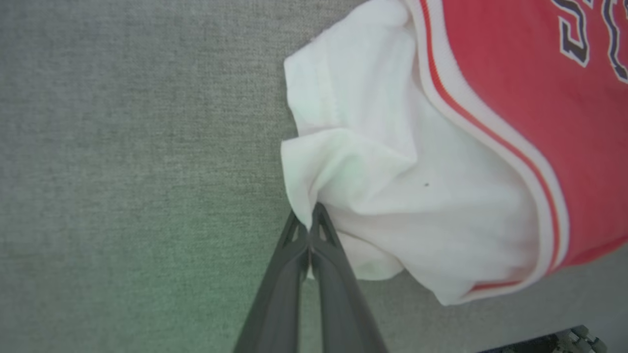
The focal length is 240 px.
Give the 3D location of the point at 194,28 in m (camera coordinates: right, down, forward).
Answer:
(-0.045, -0.053, 0.089)

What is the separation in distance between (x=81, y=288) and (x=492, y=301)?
19.4 cm

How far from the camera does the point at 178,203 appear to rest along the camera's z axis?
93 millimetres

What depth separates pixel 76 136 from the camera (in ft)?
0.279

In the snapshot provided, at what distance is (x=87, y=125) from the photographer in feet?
0.280

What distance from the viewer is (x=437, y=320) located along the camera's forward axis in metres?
0.120

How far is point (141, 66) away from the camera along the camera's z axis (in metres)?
0.087

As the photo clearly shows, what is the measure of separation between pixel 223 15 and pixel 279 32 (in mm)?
22

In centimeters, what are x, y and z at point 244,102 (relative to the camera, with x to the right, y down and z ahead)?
(-2.7, -2.6, 9.3)

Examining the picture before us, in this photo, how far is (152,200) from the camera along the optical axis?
0.299 feet

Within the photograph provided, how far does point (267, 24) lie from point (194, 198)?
7.4 centimetres

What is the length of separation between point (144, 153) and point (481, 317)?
17.9 cm

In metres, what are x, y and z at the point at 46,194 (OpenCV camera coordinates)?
(-0.101, 0.010, 0.086)

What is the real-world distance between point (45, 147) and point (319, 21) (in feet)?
0.378

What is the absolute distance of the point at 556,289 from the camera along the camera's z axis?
13.3cm

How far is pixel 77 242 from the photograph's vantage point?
0.292 ft

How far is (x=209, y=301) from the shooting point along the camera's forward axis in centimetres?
9.9
